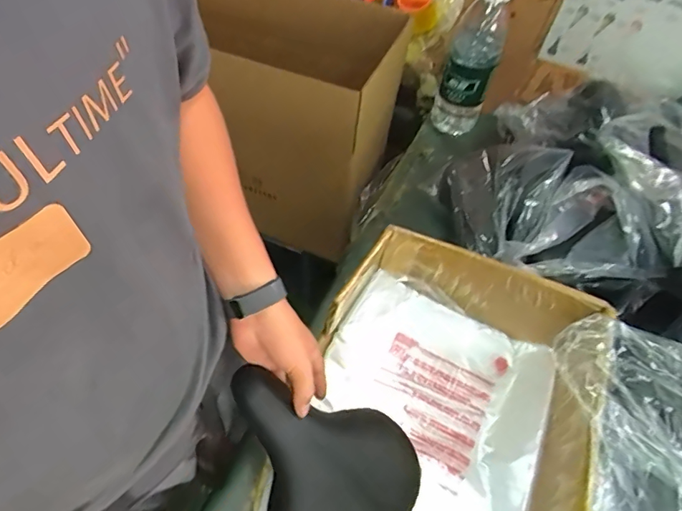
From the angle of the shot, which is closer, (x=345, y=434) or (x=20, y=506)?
(x=20, y=506)

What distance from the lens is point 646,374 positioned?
54.2cm

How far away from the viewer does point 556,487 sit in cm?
56.2

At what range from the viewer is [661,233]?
66.2 cm

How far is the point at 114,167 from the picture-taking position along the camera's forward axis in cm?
24.0

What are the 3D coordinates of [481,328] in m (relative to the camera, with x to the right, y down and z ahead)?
(0.210, 0.108, 0.755)

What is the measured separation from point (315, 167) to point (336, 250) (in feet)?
0.662

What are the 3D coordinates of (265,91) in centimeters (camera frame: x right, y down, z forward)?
(-17.3, -37.1, 104.8)

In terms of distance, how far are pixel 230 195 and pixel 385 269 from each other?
0.318 metres

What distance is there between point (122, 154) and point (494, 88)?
105.8 cm

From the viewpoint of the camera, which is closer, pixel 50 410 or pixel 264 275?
pixel 50 410

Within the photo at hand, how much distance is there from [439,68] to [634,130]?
526 mm

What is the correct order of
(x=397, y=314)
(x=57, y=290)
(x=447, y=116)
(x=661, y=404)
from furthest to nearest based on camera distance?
1. (x=447, y=116)
2. (x=397, y=314)
3. (x=661, y=404)
4. (x=57, y=290)

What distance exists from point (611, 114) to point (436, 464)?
0.564 metres

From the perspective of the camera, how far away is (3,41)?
0.169 m

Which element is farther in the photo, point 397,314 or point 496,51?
point 496,51

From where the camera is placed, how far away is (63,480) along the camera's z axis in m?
0.325

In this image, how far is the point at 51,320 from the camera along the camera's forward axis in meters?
0.243

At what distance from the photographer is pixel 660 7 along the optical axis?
2.644ft

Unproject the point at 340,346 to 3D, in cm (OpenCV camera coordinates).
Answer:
(-0.3, 13.3, 73.0)

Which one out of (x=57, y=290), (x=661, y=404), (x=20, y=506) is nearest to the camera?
(x=57, y=290)

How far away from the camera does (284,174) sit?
1.119 m
